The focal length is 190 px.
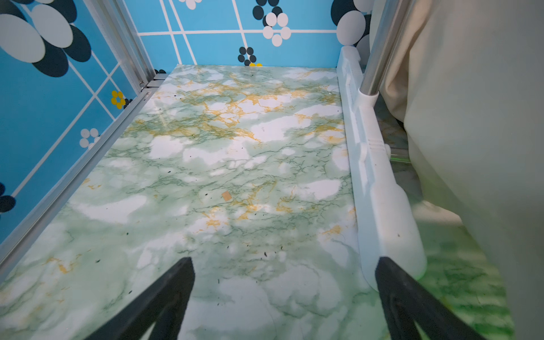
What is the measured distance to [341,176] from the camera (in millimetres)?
229

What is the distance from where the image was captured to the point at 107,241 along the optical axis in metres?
0.181

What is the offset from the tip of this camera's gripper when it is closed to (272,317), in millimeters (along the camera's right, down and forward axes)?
(-7, 63, 51)

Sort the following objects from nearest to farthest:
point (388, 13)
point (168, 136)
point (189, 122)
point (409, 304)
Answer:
1. point (409, 304)
2. point (388, 13)
3. point (168, 136)
4. point (189, 122)

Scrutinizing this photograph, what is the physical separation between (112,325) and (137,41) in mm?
470

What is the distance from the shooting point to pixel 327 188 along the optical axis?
0.219 metres

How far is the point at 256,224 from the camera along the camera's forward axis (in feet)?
0.630

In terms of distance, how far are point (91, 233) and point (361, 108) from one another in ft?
1.044

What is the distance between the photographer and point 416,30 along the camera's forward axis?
18.3 centimetres

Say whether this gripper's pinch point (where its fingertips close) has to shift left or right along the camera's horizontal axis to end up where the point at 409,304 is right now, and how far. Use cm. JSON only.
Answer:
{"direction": "right", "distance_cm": 4.9}

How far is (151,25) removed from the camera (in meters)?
0.361

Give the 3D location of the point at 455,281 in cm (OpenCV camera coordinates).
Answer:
(14.7, 9.7, 16.1)

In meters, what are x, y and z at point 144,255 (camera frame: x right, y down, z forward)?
(-0.124, 0.082, 0.173)

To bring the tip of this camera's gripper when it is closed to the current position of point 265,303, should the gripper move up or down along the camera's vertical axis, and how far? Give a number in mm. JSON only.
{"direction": "down", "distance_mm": 57}

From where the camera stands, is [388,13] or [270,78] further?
[270,78]

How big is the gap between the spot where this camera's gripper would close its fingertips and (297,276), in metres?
0.082

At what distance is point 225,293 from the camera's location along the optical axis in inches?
6.15

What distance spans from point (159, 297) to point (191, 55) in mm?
437

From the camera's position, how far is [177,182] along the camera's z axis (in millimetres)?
222

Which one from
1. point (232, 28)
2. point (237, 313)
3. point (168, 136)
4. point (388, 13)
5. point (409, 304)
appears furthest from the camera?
point (232, 28)

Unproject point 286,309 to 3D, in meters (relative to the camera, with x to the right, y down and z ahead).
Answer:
(0.004, 0.110, 0.149)

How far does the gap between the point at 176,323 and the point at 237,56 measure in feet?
1.380

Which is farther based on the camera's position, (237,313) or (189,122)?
(189,122)

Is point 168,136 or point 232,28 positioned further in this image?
point 232,28

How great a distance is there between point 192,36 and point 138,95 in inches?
6.29

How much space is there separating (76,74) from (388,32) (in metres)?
0.428

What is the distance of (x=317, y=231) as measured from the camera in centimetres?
18.7
